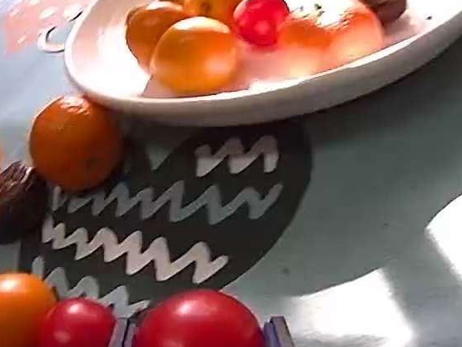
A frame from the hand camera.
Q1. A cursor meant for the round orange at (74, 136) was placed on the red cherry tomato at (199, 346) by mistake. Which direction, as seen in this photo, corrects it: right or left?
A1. Left

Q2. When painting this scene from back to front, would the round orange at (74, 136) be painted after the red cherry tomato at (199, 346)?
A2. No

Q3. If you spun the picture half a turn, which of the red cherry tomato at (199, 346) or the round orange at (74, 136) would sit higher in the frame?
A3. The red cherry tomato

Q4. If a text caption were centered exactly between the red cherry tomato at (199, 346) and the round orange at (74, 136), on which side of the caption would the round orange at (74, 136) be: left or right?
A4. Left

